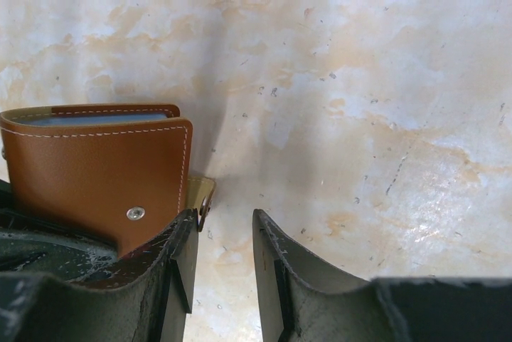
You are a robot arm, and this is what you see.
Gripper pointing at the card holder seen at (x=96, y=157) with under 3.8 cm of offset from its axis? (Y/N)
N.
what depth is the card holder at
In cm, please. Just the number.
12.5
